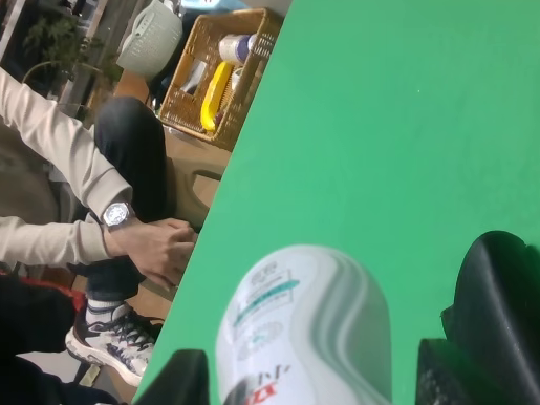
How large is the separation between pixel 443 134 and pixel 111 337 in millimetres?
721

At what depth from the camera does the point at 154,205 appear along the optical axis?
3.580 feet

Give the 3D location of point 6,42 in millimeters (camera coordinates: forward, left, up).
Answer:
(2346, 935, 569)

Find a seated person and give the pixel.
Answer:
(55,197)

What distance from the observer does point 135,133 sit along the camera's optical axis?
1.021m

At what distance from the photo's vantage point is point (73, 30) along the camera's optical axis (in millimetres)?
2469

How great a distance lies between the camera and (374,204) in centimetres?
48.3

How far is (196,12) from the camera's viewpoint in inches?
41.89

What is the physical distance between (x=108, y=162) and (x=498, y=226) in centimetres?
75.6

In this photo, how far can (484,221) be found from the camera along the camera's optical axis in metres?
0.395

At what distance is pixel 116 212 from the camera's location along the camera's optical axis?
0.974 m

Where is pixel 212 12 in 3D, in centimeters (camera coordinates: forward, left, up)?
(101.9, 9.0, 30.0)

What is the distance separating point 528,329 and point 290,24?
1.477 feet

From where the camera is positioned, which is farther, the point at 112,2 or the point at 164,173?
the point at 112,2

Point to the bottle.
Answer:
(310,355)

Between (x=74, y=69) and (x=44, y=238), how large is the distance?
1.592 metres

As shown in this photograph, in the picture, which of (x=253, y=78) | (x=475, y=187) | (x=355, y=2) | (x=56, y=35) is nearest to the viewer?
(x=475, y=187)

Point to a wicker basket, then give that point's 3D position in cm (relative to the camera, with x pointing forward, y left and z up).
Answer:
[216,72], at (99.4, 8.2, 20.0)

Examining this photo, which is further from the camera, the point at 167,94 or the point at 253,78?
the point at 167,94

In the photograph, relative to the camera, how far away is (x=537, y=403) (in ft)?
1.003
